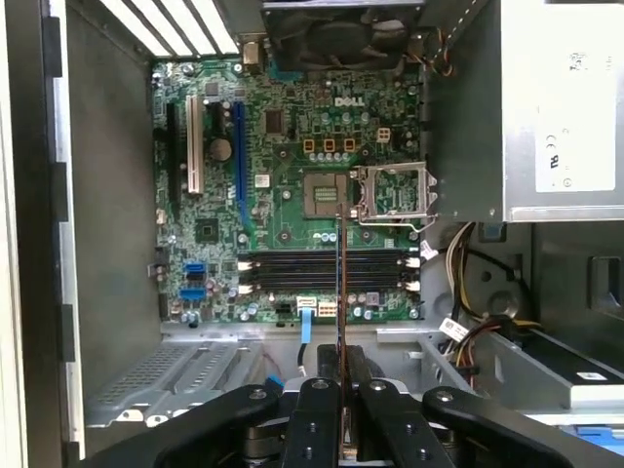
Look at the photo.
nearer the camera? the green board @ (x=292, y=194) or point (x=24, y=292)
point (x=24, y=292)
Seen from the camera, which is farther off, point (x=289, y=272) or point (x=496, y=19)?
point (x=289, y=272)
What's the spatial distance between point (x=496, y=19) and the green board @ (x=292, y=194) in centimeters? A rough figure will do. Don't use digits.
twenty centimetres
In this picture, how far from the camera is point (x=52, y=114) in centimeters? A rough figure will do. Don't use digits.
twenty centimetres
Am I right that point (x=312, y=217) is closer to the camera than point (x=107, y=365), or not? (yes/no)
no
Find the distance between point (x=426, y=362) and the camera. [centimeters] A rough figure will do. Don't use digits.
thirty-five centimetres
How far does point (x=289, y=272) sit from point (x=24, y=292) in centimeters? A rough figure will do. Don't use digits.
twenty centimetres
